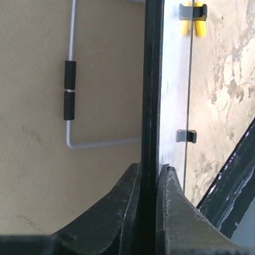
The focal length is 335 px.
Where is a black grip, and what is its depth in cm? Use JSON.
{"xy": [70, 87], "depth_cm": 31.4}
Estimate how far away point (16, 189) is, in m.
0.294
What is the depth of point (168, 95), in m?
0.121
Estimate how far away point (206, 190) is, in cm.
50.0
